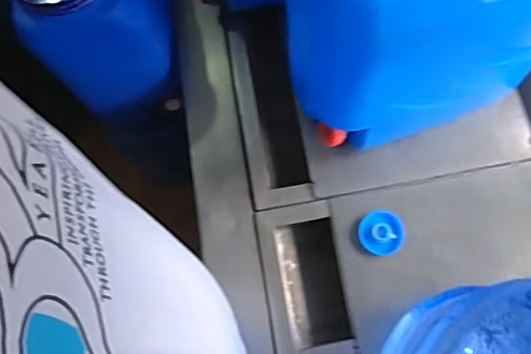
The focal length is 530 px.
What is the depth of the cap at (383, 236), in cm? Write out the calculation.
Edge pixels: (355, 233), (405, 233)
True size: about 6.8 cm
Apparent size = 405 - 355 = 50 px
Depth = focal length * true size / apparent size = 530 * 6.8 / 50 = 72.1 cm
